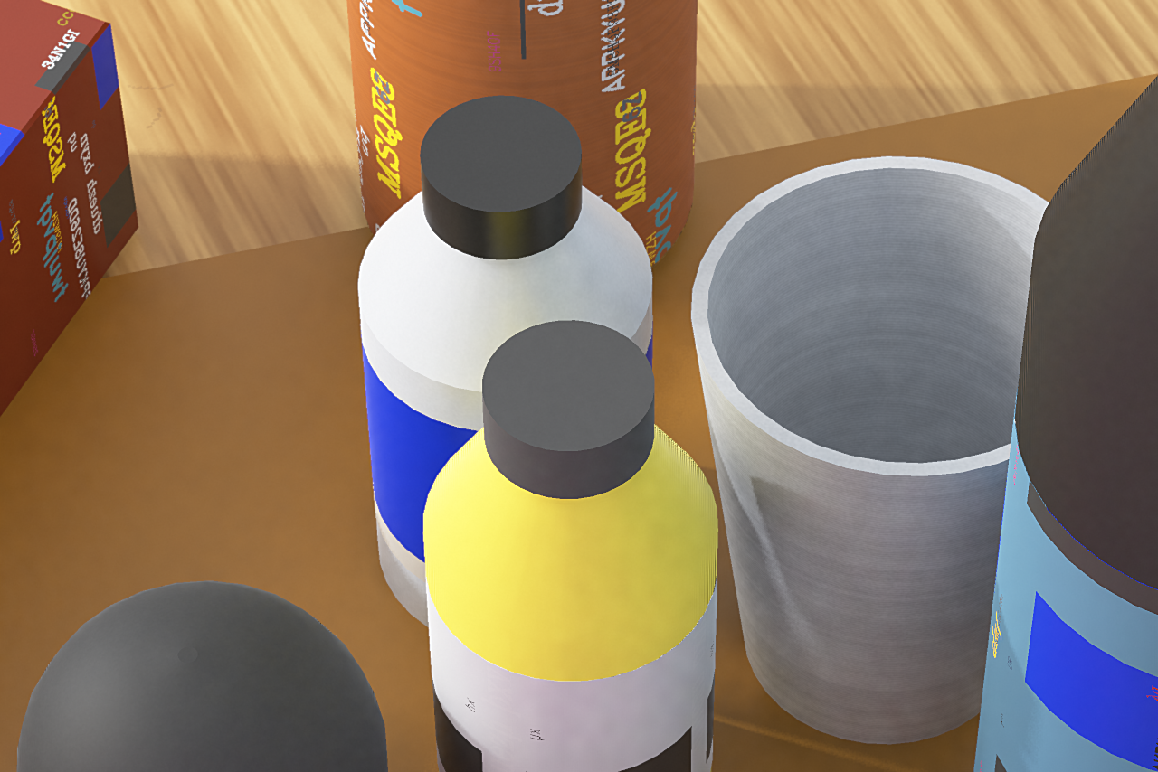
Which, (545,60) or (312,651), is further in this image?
(545,60)

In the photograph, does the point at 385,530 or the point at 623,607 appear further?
the point at 385,530

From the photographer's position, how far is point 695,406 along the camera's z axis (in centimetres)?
85.1

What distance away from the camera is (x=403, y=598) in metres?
0.815

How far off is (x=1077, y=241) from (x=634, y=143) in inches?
9.29

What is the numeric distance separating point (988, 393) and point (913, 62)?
0.151 meters

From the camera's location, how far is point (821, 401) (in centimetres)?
79.7

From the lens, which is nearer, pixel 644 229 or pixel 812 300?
pixel 812 300

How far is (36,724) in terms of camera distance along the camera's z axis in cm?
73.2

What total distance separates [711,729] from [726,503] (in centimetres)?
4.3

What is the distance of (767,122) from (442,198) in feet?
0.615

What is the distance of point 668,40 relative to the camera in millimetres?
824

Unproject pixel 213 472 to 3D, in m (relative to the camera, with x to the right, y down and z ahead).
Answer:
(-0.077, 0.018, 0.841)

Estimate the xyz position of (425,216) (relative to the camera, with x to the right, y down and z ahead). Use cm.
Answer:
(-2.9, -3.2, 74.7)

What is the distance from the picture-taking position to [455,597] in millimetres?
710

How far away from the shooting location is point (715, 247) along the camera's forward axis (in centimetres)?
74.7

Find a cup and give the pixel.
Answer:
(876, 369)

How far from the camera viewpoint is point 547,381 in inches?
27.25
